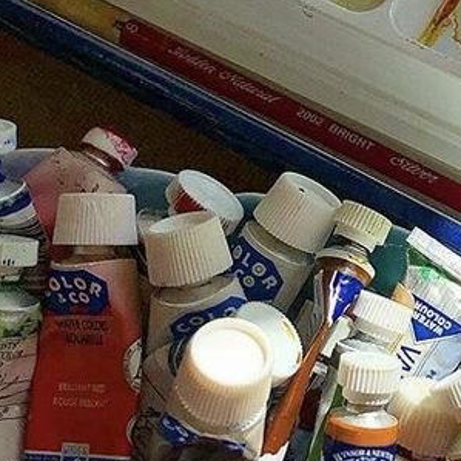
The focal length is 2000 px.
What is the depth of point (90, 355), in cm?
34.0
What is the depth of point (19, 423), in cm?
34.2
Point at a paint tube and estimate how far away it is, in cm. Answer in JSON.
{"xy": [77, 438], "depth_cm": 33.8}
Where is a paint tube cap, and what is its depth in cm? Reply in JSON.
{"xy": [222, 378], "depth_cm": 31.4}
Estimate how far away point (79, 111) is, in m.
0.424
